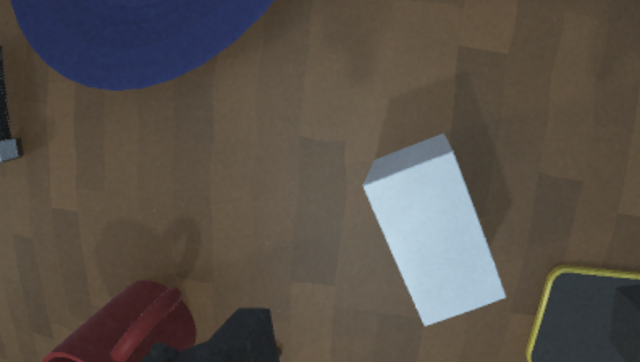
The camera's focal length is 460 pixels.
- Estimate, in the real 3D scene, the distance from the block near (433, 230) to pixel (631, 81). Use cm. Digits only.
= 15.4
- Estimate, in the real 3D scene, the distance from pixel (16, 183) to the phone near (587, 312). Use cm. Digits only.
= 43.4
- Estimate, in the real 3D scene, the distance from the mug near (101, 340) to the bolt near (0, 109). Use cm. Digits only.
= 19.4
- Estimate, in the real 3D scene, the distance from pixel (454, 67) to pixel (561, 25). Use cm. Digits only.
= 6.8
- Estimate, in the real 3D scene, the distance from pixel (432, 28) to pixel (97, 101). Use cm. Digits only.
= 22.4
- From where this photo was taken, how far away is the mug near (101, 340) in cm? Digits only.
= 23.9
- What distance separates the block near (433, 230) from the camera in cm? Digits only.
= 20.1
